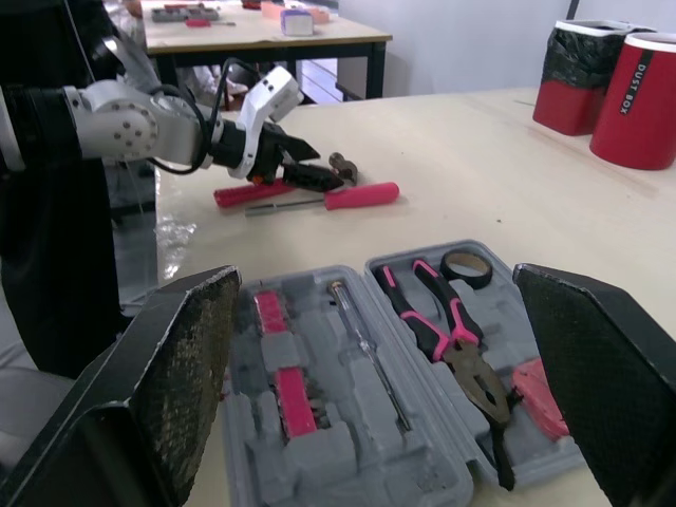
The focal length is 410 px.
the spot at pixel <571, 396> distance from lens: 7.8 centimeters
est. distance the spot at pixel <315, 346> to the spot at pixel <584, 386>: 22.8 centimeters
distance from camera to the spot at pixel <584, 386>: 7.4 centimeters
closest to lens, the spot at pixel <407, 322> or the spot at pixel <213, 406>: the spot at pixel <213, 406>
which farther the spot at pixel <315, 346> or the spot at pixel <236, 474>: the spot at pixel <315, 346>
depth to the spot at pixel <211, 361>: 8.0 centimeters
the spot at pixel <236, 474> to the spot at pixel <571, 396> straight line: 18.6 centimeters
est. distance the spot at pixel <213, 406> to the spot at pixel <407, 322>: 23.0 centimeters
